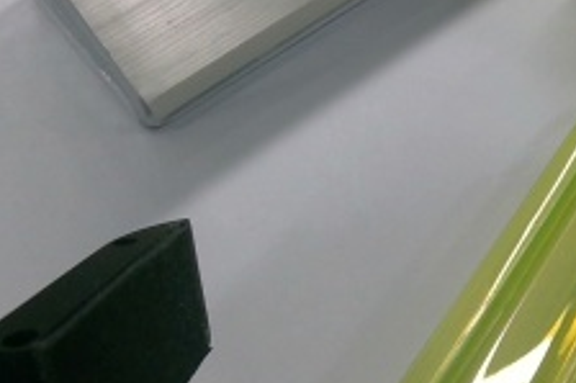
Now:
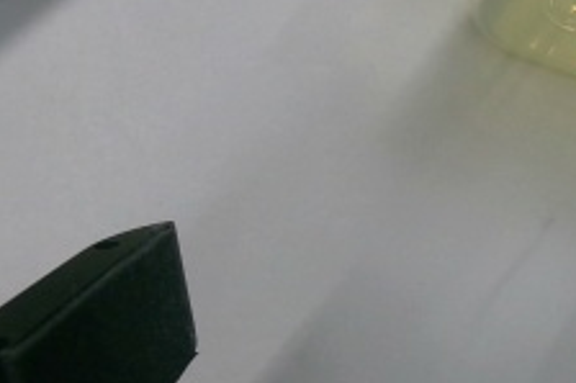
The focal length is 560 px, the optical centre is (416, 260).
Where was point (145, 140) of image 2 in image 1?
[404, 216]
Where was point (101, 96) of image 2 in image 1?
[367, 177]
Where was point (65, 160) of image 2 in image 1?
[340, 224]
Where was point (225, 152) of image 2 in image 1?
[470, 234]
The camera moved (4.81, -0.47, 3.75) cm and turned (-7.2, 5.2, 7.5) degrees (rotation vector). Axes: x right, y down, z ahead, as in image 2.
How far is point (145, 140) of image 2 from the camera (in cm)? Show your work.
Match in image 1: (404, 216)
Lens distortion: small
Without the rotation = (404, 216) rotated by (7.2, -5.2, -7.5) degrees = (342, 149)
Disparity in x = 342 - 145 = 197 px
Pixels from centre = 342 - 416 = -74 px
Depth = (focal length * move right - pixels from centre * move ahead) / disparity = (560 * 4.81 - (-74) * 3.75) / 197 = (2693.6 - (-277.5)) / 197 = 2971.1 / 197 = 15.1 cm
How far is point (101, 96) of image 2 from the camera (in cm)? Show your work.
Match in image 1: (367, 177)
Lens distortion: small
Without the rotation = (367, 177) rotated by (7.2, -5.2, -7.5) degrees = (298, 113)
Disparity in x = 298 - 101 = 197 px
Pixels from centre = 298 - 416 = -118 px
Depth = (focal length * move right - pixels from centre * move ahead) / disparity = (560 * 4.81 - (-118) * 3.75) / 197 = (2693.6 - (-442.5)) / 197 = 3136.1 / 197 = 15.9 cm
